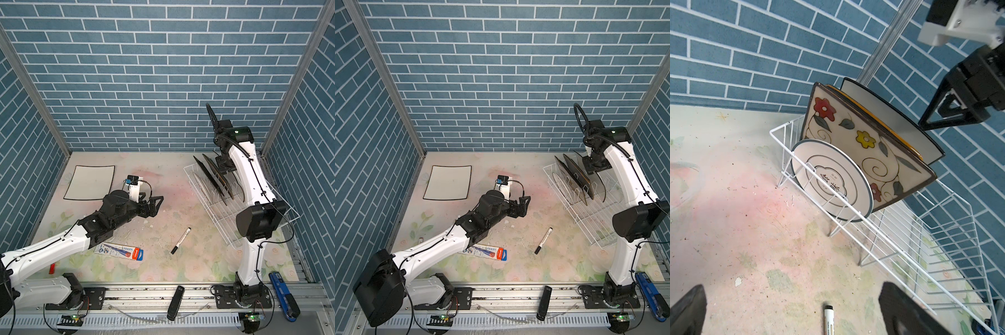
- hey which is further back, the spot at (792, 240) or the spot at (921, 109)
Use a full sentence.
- In this photo, of the spot at (792, 240) and the spot at (921, 109), the more distant one is the spot at (921, 109).
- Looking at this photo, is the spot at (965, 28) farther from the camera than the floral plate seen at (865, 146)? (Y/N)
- N.
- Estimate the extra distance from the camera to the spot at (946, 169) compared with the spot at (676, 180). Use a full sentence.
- In this image, the spot at (946, 169) is behind the spot at (676, 180) by roughly 35.3 cm.
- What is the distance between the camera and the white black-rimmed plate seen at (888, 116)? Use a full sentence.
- The scene depth at the white black-rimmed plate seen at (888, 116) is 37.0 cm.
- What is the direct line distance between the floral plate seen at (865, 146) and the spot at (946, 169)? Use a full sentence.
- distance from the floral plate seen at (865, 146) to the spot at (946, 169) is roughly 39.7 cm
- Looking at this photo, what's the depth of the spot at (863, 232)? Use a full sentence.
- Along the camera's viewing axis, the spot at (863, 232) is 45.8 cm out.
